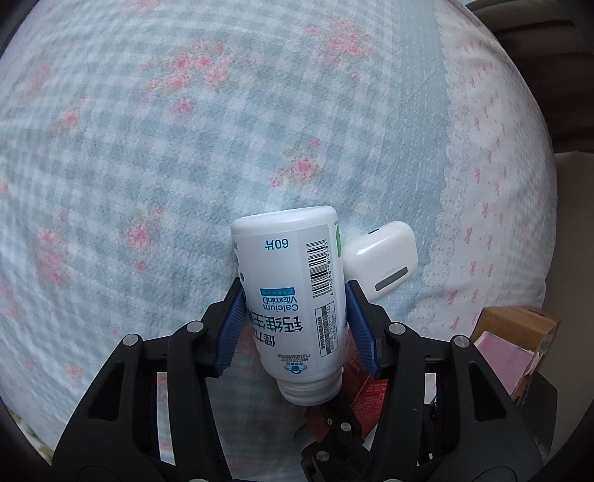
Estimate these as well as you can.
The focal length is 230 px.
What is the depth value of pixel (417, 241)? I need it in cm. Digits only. 15.6
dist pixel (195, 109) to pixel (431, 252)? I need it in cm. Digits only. 19.4
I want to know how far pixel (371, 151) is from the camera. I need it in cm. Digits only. 13.6
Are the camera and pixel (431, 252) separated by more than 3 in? Yes
